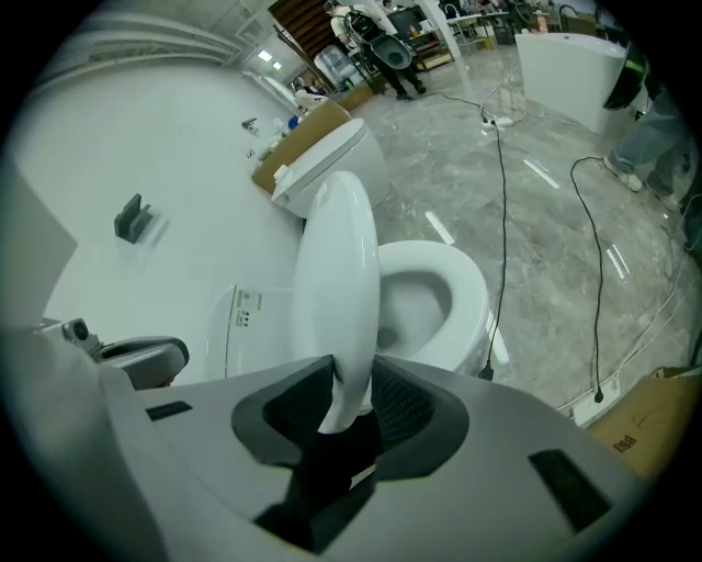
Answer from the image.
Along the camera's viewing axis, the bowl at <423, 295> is 44cm out.
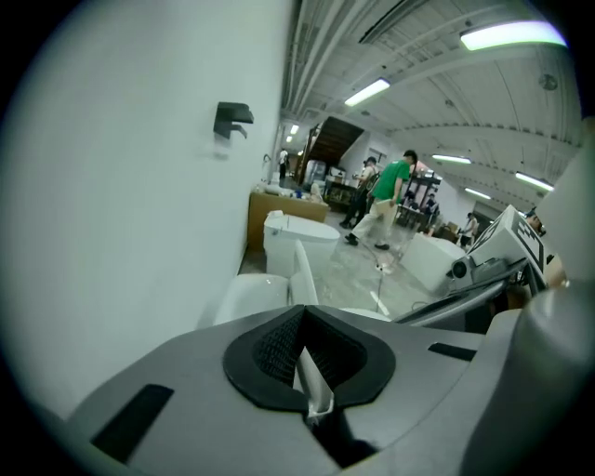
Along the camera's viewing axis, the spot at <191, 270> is 36cm out.
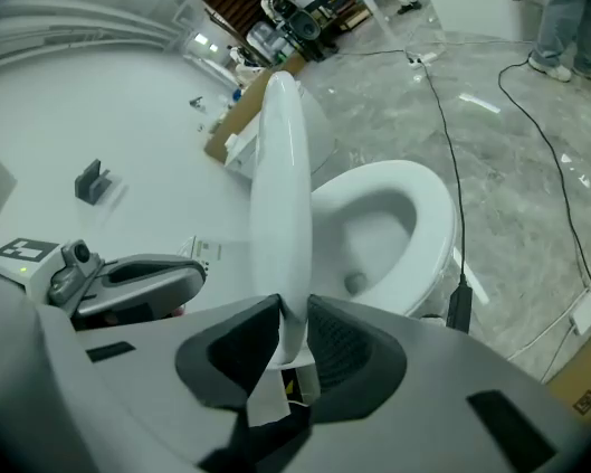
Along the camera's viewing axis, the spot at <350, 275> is 57cm out.
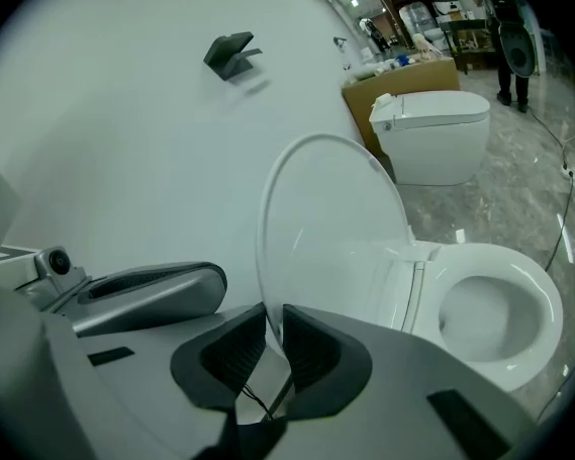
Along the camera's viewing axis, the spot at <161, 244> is 27cm out.
